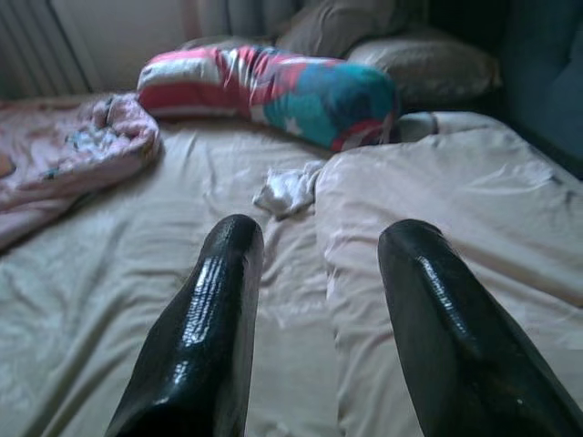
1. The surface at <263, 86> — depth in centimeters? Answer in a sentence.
The range from the camera to the surface at <263, 86> is 94.7 centimeters.
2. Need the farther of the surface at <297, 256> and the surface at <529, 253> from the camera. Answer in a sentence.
Measured from the camera, the farther of the surface at <297, 256> and the surface at <529, 253> is the surface at <297, 256>.
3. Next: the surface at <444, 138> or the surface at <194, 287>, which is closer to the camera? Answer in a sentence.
Of the surface at <194, 287> and the surface at <444, 138>, the one nearer the lens is the surface at <194, 287>.
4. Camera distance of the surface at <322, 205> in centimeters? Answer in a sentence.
The surface at <322, 205> sits 64.1 centimeters from the camera.
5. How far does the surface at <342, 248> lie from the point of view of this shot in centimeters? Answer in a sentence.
From the lens, the surface at <342, 248> is about 50.7 centimeters away.
